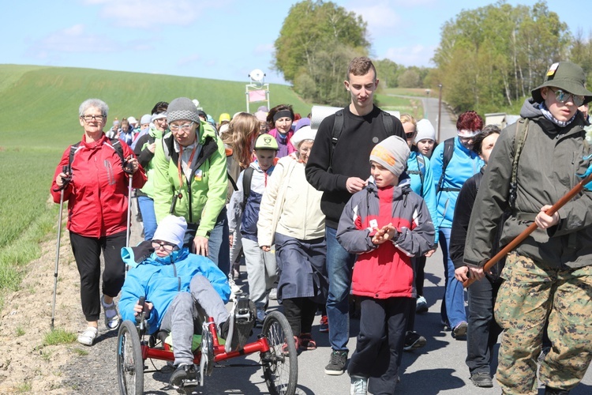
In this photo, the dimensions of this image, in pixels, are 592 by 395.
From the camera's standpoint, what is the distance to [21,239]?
1367 centimetres

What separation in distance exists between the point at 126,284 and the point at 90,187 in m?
1.77

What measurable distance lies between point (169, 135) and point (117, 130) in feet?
78.3

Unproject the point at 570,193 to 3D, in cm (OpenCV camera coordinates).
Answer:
(142, -2, 394)

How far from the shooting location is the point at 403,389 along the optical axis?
5.79m

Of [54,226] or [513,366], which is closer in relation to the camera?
[513,366]

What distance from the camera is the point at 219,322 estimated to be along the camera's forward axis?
5184 millimetres

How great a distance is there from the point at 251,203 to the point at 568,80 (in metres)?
4.46

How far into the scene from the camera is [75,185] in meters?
7.04

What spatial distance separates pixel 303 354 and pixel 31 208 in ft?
43.0

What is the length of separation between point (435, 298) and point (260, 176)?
2.62 meters

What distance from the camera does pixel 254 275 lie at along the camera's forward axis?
754cm

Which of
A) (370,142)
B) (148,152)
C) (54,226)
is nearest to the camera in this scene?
(370,142)

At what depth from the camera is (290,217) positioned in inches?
266

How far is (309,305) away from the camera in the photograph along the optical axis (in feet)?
22.7

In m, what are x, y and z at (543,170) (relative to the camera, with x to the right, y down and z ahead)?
(1.38, -0.15, 4.25)

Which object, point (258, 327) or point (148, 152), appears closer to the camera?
point (258, 327)

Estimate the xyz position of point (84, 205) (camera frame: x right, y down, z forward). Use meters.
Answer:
(-1.96, 0.08, 7.05)

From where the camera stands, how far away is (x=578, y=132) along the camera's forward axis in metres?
4.28

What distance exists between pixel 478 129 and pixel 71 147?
3.83 metres

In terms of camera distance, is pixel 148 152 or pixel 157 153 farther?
pixel 148 152

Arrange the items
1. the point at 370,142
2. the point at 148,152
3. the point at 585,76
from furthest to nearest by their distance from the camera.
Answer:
the point at 148,152, the point at 370,142, the point at 585,76

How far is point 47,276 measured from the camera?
1007cm
